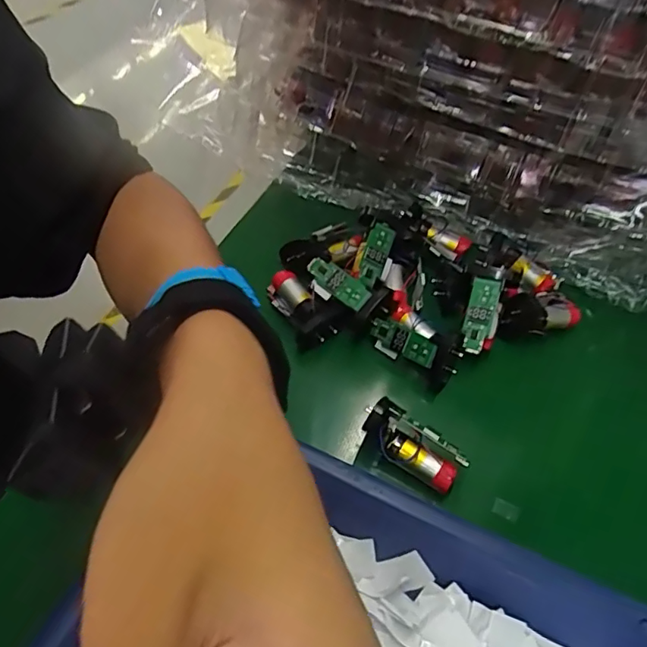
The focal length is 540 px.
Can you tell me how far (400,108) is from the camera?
0.340m

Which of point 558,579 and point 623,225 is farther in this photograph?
point 623,225

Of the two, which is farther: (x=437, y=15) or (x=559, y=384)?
(x=559, y=384)

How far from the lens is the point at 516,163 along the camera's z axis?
0.328 metres

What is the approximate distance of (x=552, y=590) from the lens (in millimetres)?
215

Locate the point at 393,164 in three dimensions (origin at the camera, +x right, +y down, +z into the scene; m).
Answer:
(0.046, -0.105, 0.361)

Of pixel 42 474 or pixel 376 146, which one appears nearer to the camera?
pixel 42 474

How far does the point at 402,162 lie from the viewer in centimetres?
35.4

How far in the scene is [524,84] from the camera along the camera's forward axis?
0.277 metres

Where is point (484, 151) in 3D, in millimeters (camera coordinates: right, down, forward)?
(97, -104, 331)

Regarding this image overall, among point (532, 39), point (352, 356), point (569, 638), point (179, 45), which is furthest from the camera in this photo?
point (179, 45)

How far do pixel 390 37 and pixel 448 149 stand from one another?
86 millimetres

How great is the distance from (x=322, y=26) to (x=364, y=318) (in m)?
0.161

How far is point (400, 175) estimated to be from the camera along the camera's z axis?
37.0 centimetres

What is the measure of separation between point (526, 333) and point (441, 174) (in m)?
0.114

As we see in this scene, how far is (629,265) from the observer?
1.115ft

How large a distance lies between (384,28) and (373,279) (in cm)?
13.2

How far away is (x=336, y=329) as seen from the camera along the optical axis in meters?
0.316

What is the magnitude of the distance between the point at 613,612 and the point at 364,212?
238 millimetres

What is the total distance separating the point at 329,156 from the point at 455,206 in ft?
0.326

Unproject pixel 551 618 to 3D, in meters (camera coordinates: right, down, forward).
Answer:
(0.091, 0.117, 0.215)

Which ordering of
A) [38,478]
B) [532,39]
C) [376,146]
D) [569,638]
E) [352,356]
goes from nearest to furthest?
[38,478] → [569,638] → [532,39] → [352,356] → [376,146]

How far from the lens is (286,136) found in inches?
15.82
